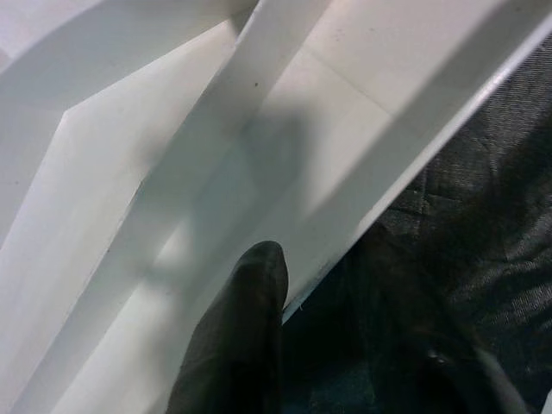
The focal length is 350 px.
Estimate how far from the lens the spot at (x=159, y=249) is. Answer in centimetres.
That's 16 centimetres.

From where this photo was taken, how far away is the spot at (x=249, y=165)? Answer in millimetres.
Roughly 145 millimetres from the viewpoint.

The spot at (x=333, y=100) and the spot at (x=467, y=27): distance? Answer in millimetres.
Around 48 millimetres.

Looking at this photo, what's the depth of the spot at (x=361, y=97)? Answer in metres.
About 0.13 metres.

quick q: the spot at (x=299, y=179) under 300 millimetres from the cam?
Yep.

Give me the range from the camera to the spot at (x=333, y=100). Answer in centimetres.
Somewhere near 13 centimetres.

